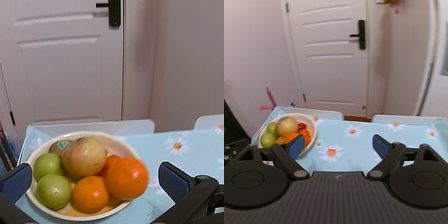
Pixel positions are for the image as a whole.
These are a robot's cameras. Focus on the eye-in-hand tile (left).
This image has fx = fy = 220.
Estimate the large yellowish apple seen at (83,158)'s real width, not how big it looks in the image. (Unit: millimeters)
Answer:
Probably around 76 millimeters.
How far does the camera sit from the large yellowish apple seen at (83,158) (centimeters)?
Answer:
Somewhere near 32.4 centimeters.
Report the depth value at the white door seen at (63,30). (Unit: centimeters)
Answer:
The depth is 116.8 centimeters.
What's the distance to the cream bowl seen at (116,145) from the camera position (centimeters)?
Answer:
Approximately 41.5 centimeters.
